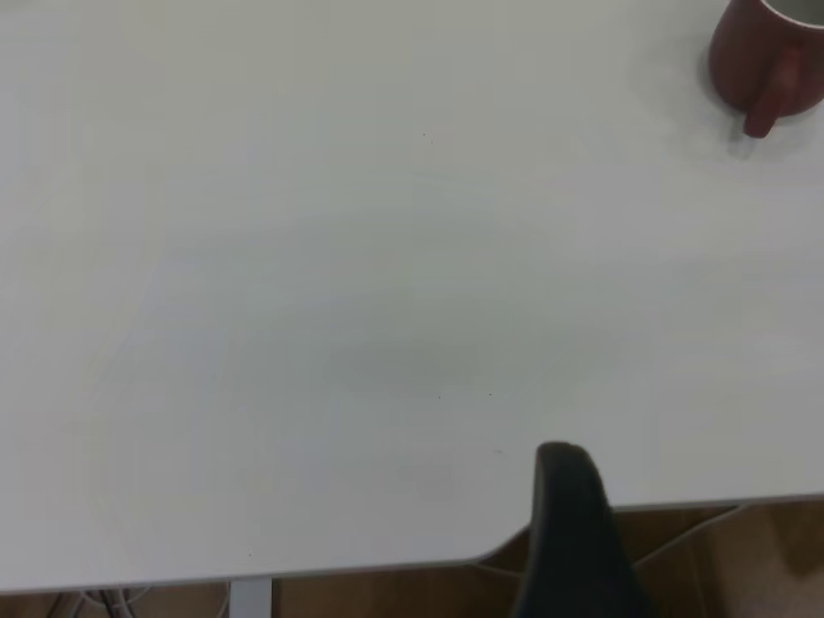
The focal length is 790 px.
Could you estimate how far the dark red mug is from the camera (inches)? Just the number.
20.5
